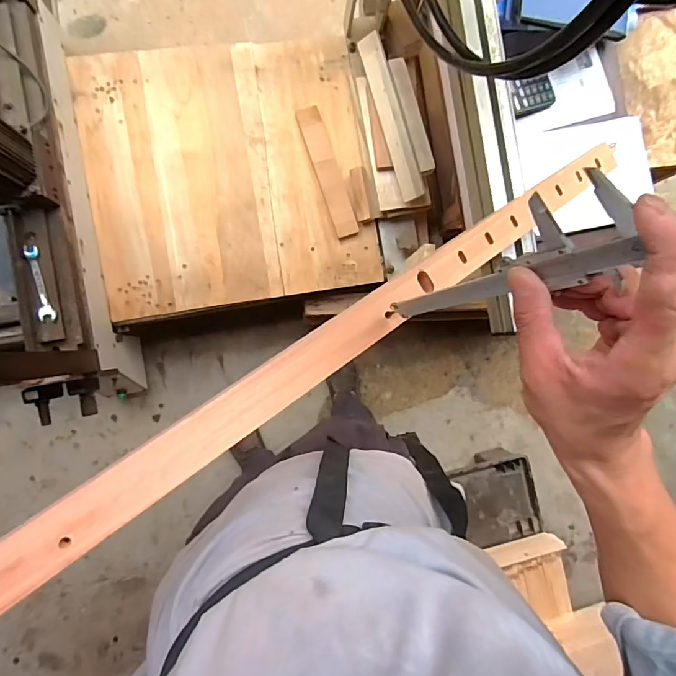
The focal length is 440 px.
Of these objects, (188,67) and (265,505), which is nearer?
(265,505)

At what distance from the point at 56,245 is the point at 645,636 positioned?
114.9cm

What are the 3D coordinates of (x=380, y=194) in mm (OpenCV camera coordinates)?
(113, -380, 1156)

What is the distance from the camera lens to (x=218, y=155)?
1162 millimetres

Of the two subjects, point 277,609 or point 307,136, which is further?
point 307,136

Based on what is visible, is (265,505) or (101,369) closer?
(265,505)

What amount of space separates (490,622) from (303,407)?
1181 millimetres

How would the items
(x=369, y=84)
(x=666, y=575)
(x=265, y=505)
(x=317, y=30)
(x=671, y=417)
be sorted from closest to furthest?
(x=666, y=575) → (x=265, y=505) → (x=369, y=84) → (x=317, y=30) → (x=671, y=417)

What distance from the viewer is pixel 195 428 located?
0.355 meters

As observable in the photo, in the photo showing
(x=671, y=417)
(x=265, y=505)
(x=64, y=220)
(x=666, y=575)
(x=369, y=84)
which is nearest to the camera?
(x=666, y=575)

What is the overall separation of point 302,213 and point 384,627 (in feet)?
3.409

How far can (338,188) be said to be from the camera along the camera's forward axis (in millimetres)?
1188

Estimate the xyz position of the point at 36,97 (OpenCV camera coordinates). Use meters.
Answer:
(-0.669, -0.536, 0.970)

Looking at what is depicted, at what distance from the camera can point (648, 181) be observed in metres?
0.944

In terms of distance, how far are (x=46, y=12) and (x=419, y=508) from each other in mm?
1395

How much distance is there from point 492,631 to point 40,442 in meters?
1.445

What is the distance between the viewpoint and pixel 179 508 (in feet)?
4.661

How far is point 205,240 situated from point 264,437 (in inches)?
25.15

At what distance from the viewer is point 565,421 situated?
0.266m

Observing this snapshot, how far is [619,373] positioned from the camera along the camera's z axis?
229mm

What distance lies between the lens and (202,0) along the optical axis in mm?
1442

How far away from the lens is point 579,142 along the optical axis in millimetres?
891

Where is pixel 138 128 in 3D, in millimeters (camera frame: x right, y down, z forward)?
(-523, -549, 1144)
